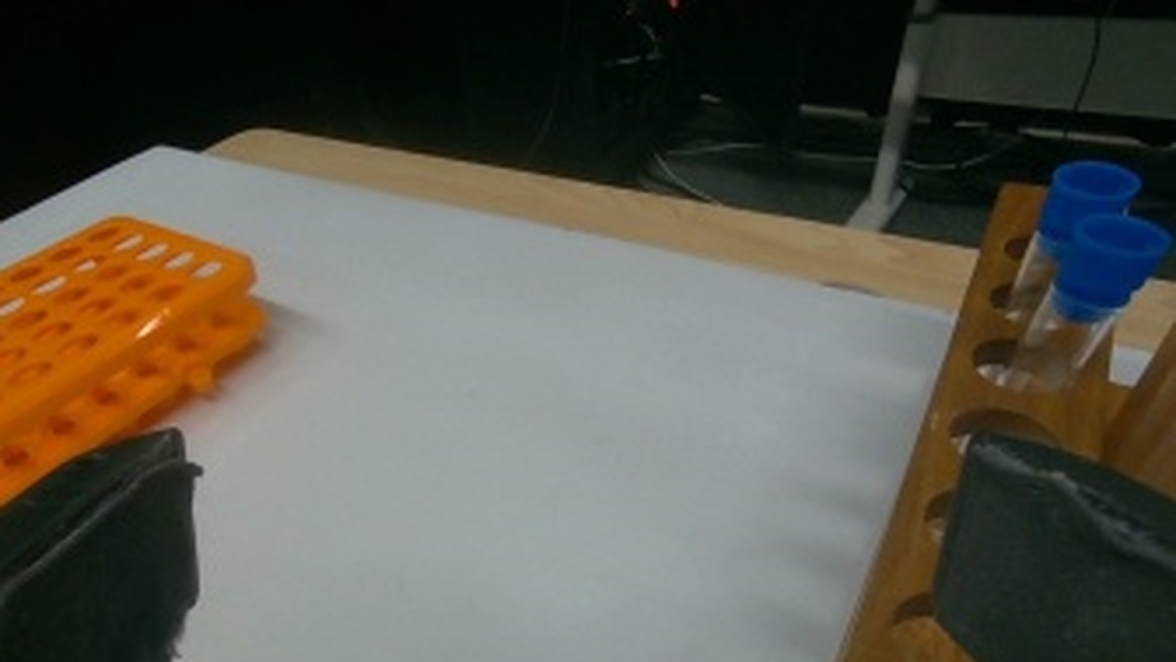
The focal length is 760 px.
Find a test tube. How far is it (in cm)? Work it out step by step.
Position in the image: (1118, 250)
Edges: (1052, 286), (1111, 325)
Size in pixels = √((1111 − 1052)² + (325 − 286)²) = 71 px
Actual size ≈ 1.5 cm
Distance from the camera = focal length × actual size / size in pixels = 760 × 1.5 / 71 = 16.1 cm
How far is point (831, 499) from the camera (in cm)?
27.3
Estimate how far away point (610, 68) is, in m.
1.665
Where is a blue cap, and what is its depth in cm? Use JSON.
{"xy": [1090, 187], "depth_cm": 17.5}
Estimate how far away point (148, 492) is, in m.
0.075
